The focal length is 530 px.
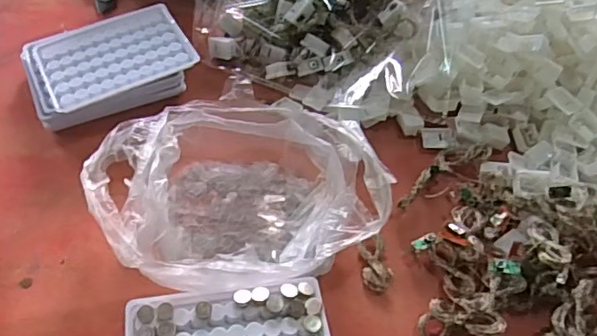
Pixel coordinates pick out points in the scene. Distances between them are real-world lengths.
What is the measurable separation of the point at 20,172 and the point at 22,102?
0.082 m

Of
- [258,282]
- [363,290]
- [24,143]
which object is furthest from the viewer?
[24,143]

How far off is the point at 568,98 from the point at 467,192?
149 millimetres

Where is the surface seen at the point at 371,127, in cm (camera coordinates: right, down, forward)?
(6.8, -3.8, 50.1)

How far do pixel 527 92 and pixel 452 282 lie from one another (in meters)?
0.201

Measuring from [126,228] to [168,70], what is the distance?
0.551 ft

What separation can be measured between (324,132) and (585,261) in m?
0.224

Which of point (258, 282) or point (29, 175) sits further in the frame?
point (29, 175)

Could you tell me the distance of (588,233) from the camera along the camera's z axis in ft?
1.375

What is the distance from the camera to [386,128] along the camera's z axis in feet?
1.649

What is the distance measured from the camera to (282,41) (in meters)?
0.518

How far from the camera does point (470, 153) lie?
18.55 inches

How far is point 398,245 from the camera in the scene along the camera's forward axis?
429mm

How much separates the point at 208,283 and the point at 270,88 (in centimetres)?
22.0

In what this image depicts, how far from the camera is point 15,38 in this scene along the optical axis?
525 millimetres

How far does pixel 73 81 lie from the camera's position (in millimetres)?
449

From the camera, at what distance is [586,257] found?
1.395 ft

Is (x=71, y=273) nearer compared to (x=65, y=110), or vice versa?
(x=71, y=273)

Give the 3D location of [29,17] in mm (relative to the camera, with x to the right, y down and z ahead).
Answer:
(-287, -161, 545)

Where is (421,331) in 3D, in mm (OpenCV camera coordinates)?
(86, 114, 384)

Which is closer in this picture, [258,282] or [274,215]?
[258,282]

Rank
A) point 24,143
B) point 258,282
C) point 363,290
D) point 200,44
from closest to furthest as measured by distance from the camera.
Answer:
point 258,282
point 363,290
point 24,143
point 200,44

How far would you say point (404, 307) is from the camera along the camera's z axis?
1.312 feet
